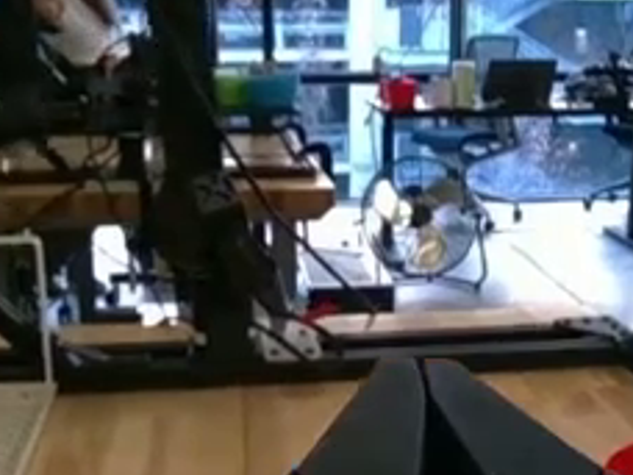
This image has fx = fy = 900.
[request] Does the spot at pixel (68, 234) or the spot at pixel (595, 220) sit farther from the camera?
[reply] spot at pixel (595, 220)
[request] Please tell me the depth of the spot at pixel (576, 115) as seen from the camera. Give it in metres.
[reply] 4.71
[request] Quick one: the spot at pixel (68, 343) or the spot at pixel (564, 156), which is farther out from the camera?
[reply] spot at pixel (564, 156)
[request] Estimate the true distance between the spot at pixel (595, 220) and the spot at pixel (564, 156). Give it in metres.
[reply] 0.53
